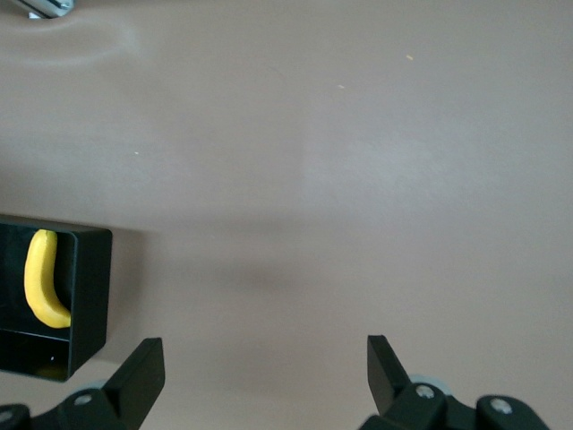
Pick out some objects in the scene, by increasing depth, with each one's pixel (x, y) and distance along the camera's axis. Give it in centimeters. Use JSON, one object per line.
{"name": "yellow banana", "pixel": [41, 297], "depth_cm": 59.9}
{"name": "black plastic box", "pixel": [28, 347], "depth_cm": 62.2}

